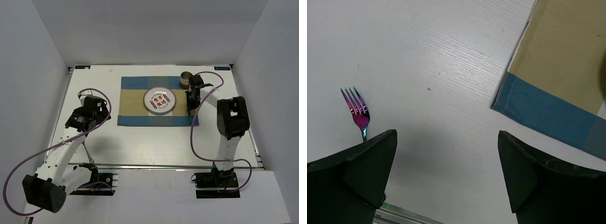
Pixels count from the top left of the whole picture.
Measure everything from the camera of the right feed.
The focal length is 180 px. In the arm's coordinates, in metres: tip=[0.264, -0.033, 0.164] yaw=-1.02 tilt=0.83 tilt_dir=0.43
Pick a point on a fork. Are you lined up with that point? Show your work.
Fork: pixel (357, 112)
Where the gripper would land if lowered straight down: (439, 118)
Gap right in the picture ≈ -0.130 m
Gap up in the picture ≈ 0.010 m
Picture right, in the arm's axes = (cos(yaw), sin(yaw)) = (cos(-1.02), sin(-1.02)) = (0.523, -0.852)
Picture up, in the arm's axes = (-sin(yaw), cos(yaw)) = (0.852, 0.523)
Move = gap right * picture right + gap up * picture up = -0.130 * (0.523, -0.852) + 0.010 * (0.852, 0.523) = (-0.059, 0.116) m
Goal = tip + move = (0.264, -0.033) + (-0.059, 0.116) = (0.205, 0.083) m
Distance to move = sqrt((-0.059)^2 + 0.116^2) = 0.130 m
Lined up (within 0.02 m)? 0.130 >= 0.02, so no
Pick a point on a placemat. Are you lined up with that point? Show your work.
Placemat: pixel (559, 51)
Where the gripper would land if lowered straight down: (439, 118)
Gap right in the picture ≈ 0.200 m
Gap up in the picture ≈ 0.111 m
Picture right, in the arm's axes = (cos(yaw), sin(yaw)) = (cos(-1.02), sin(-1.02)) = (0.523, -0.852)
Picture up, in the arm's axes = (-sin(yaw), cos(yaw)) = (0.852, 0.523)
Move = gap right * picture right + gap up * picture up = 0.200 * (0.523, -0.852) + 0.111 * (0.852, 0.523) = (0.199, -0.112) m
Goal = tip + move = (0.264, -0.033) + (0.199, -0.112) = (0.463, -0.145) m
Distance to move = sqrt(0.199^2 + (-0.112)^2) = 0.228 m
Lined up (within 0.02 m)? 0.228 >= 0.02, so no
